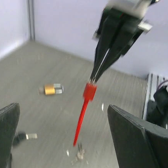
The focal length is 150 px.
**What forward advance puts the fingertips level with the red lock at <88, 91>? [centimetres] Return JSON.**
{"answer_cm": 9.7}

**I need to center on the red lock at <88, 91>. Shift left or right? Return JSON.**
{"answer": "right"}

